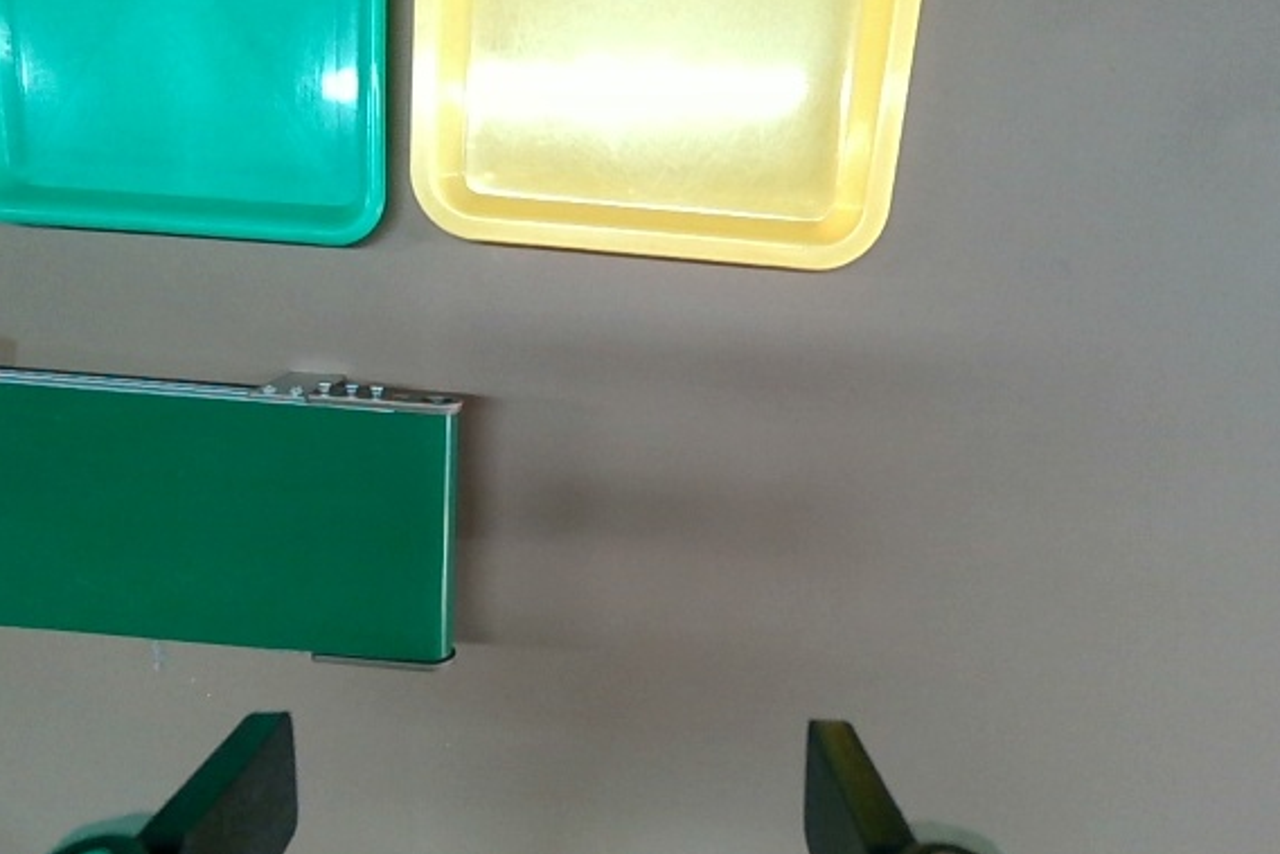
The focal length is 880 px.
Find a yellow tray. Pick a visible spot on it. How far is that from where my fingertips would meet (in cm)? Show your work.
Where the fingertips would meet: at (559, 740), depth ≈ 16.4 cm
Yellow tray: at (663, 64), depth ≈ 49.0 cm
Ahead = object depth - fingertip depth = 49.0 - 16.4 = 32.6 cm
Right of the fingertips ≈ 3.7 cm
Down from the fingertips ≈ -26.2 cm
Straight-line distance = √(ahead² + right² + down²) = √(32.6² + 3.7² + (-26.2)²) = 42.0 cm
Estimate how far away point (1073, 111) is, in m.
0.49
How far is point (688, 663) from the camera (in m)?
0.58
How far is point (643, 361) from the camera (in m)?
0.53
